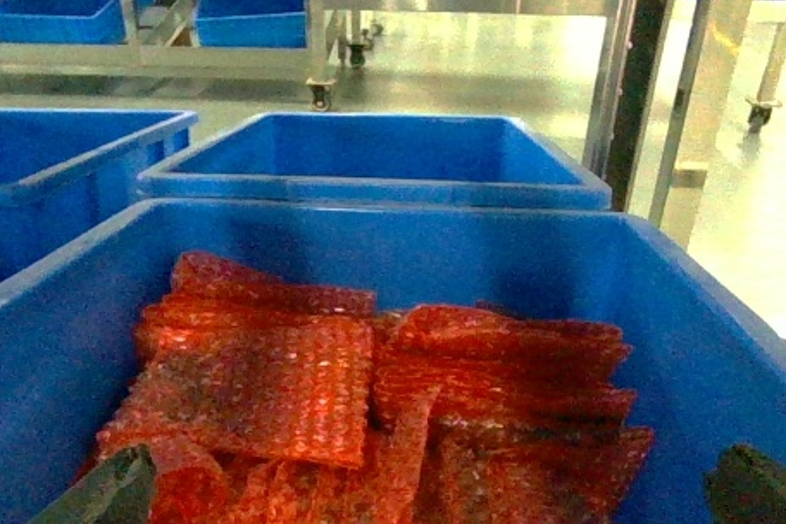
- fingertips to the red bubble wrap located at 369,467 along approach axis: 184 millimeters.
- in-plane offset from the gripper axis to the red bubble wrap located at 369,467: 8 millimeters to the left, 172 millimeters down.
